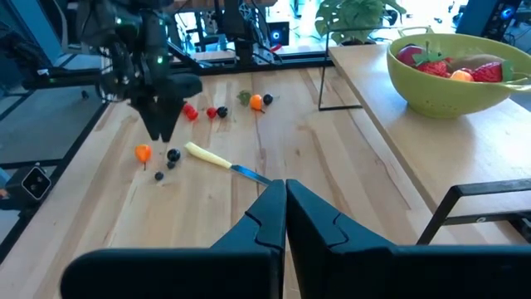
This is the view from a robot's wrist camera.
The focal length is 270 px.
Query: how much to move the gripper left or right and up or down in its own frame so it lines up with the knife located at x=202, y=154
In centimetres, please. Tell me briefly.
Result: Move 12.8 centimetres to the left and 13.3 centimetres down.
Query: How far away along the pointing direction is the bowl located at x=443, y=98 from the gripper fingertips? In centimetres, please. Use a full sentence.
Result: To be level with the bowl located at x=443, y=98, the gripper must still advance 19.1 centimetres.
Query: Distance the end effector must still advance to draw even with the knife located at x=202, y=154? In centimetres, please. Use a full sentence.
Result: Depth-wise, along the approach, the knife located at x=202, y=154 lies in front of the fingers by 37.7 centimetres.
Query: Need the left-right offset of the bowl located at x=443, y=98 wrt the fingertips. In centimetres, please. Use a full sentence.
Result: The side-to-side move that centers the gripper on the bowl located at x=443, y=98 is 18.1 centimetres to the right.
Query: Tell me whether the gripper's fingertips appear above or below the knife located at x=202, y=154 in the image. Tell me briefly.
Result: The gripper's fingertips appear below the knife located at x=202, y=154 in the image.
